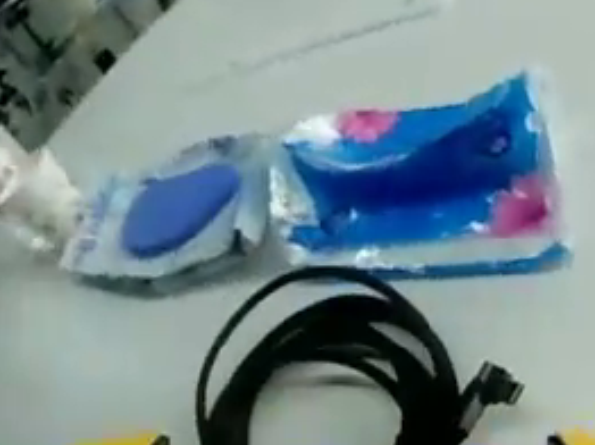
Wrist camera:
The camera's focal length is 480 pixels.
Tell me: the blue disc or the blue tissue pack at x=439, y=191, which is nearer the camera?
The blue tissue pack
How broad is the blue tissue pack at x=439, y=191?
5.3 in
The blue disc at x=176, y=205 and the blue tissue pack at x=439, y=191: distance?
7.5 in
